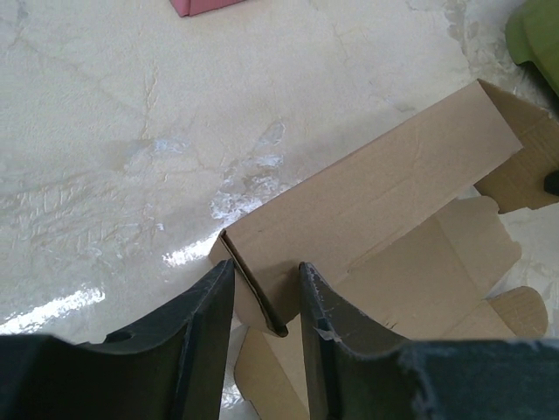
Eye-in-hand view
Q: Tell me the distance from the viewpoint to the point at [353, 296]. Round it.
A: 25 centimetres
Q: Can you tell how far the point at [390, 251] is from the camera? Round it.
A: 27 centimetres
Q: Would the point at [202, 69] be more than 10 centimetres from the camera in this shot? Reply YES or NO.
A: YES
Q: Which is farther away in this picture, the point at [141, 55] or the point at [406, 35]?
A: the point at [406, 35]
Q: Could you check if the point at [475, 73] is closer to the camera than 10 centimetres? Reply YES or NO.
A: NO
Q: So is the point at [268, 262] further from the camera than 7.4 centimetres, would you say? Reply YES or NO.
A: YES
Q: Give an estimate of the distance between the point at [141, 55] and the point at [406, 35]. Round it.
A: 25 centimetres
